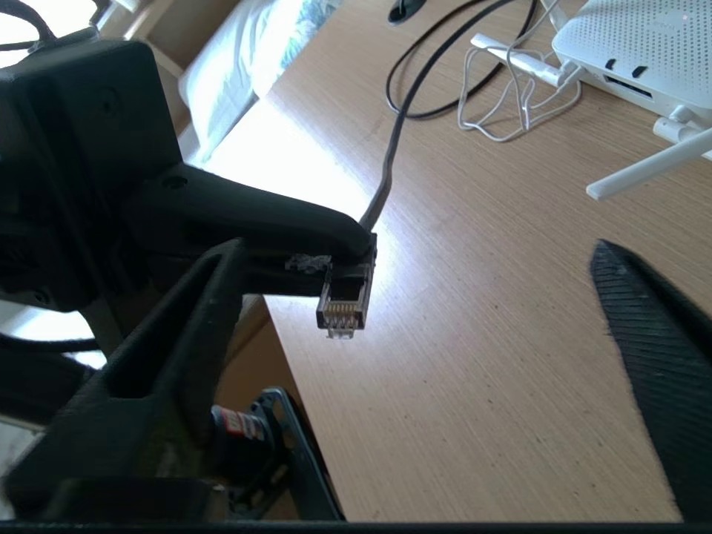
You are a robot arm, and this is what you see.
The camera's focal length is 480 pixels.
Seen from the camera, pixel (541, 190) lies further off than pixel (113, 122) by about 25 cm.
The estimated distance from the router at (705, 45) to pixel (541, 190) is 15 cm.
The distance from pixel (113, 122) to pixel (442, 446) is 32 cm.
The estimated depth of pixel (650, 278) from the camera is 9 cm.
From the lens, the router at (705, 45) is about 33 cm away.
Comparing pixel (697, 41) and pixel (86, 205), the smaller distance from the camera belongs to pixel (86, 205).
